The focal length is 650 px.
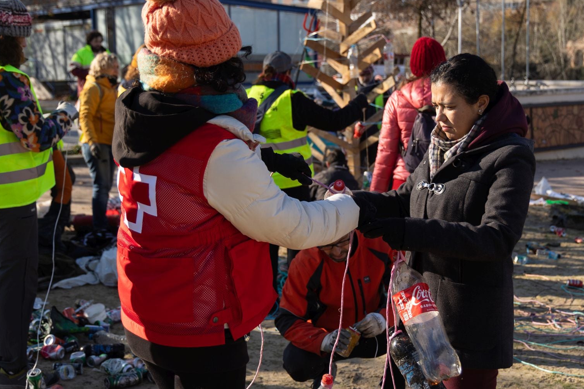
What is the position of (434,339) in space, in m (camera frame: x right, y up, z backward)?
(0.54, -0.55, -2.45)

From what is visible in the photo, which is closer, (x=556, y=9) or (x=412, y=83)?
(x=412, y=83)

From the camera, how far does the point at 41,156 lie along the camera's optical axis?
3.86 metres

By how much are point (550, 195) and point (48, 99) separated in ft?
63.8

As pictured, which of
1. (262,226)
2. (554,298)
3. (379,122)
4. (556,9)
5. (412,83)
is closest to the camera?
(262,226)

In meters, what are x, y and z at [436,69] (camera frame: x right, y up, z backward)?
(0.55, 0.48, -2.48)

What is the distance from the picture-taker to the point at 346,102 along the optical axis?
7.85 metres

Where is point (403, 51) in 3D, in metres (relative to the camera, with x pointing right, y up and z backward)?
(6.84, 8.80, -40.16)

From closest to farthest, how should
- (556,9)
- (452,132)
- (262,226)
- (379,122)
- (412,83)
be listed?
(262,226) → (452,132) → (412,83) → (379,122) → (556,9)

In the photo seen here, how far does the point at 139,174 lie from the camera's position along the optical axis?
2080 millimetres

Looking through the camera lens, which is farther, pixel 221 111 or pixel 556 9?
pixel 556 9

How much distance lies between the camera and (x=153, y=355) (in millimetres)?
2117

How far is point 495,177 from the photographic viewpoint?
2.26 meters

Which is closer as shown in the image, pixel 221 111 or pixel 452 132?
pixel 221 111

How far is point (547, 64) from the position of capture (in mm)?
33535

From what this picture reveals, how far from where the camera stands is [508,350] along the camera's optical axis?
2362 mm

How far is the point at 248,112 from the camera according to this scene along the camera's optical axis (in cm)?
213

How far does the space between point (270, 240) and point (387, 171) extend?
3.30 meters

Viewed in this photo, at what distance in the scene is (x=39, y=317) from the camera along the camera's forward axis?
196 inches

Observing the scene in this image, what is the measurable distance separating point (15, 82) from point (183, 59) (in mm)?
1964

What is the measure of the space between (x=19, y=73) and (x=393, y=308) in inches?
97.6

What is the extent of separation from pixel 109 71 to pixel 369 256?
441 cm

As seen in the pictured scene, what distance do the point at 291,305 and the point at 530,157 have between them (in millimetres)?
1829
